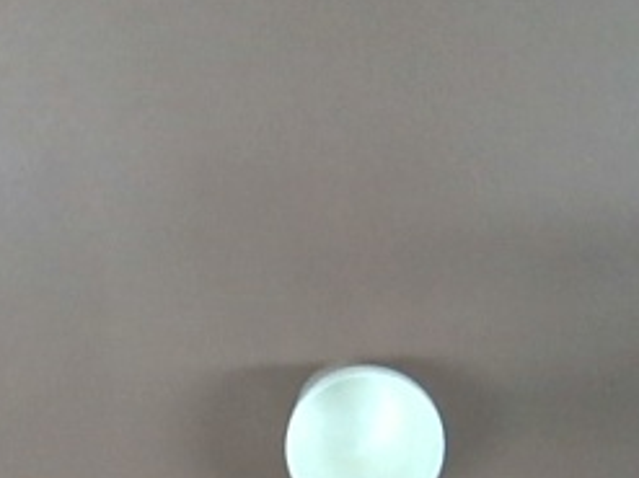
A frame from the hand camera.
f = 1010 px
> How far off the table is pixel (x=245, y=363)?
~0.0 cm.
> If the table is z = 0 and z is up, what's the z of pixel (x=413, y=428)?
~8.4 cm.
